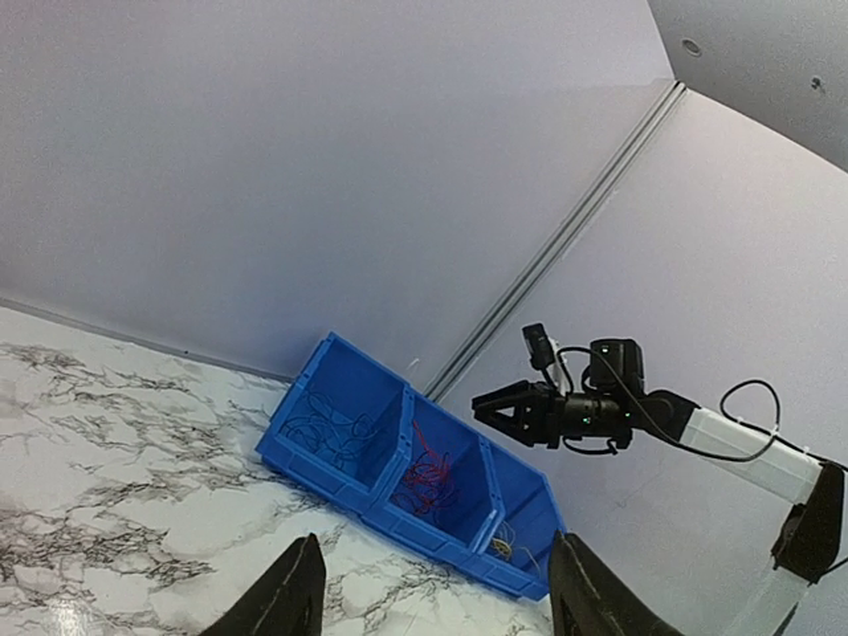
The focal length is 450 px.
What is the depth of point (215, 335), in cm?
60.4
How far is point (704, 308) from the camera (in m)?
0.70
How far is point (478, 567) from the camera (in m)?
0.54
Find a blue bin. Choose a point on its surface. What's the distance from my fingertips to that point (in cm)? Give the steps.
Where the fingertips would meet: at (436, 559), depth ≈ 9.3 cm
Blue bin: at (337, 436), depth ≈ 65.3 cm
Ahead = object depth - fingertip depth = 65.3 - 9.3 = 56.0 cm
Right of the fingertips ≈ -14.5 cm
Down from the fingertips ≈ 11.3 cm
Total distance = √(ahead² + right² + down²) = √(56.0² + (-14.5)² + 11.3²) = 58.9 cm
